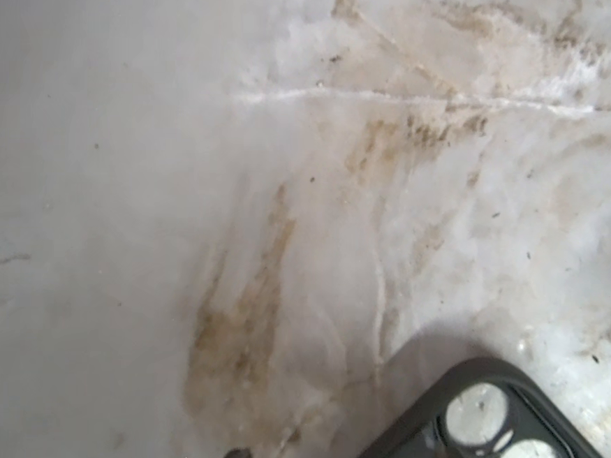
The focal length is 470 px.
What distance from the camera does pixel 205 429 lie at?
12.0 cm

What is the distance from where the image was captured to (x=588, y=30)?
0.108 metres

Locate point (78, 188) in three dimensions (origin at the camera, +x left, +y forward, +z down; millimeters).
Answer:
(55, 121, -10)

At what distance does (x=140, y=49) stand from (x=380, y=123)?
61mm

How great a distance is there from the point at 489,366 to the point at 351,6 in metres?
0.089

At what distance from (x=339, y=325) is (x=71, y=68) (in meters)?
0.088

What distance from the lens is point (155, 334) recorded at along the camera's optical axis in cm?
12.0

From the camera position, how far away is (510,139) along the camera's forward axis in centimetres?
11.1

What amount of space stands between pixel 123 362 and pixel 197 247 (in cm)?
3.2

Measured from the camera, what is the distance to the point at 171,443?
0.121m

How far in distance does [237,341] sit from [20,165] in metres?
0.067

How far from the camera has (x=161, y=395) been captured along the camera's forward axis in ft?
0.396

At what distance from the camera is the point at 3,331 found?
123 mm

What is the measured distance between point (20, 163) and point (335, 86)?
0.079 meters

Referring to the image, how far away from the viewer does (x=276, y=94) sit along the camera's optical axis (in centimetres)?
11.5

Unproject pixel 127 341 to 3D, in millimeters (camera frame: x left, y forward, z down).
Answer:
(43, 121, 26)

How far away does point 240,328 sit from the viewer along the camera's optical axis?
11.8 centimetres

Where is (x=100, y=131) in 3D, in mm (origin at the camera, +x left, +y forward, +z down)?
(50, 120, -22)
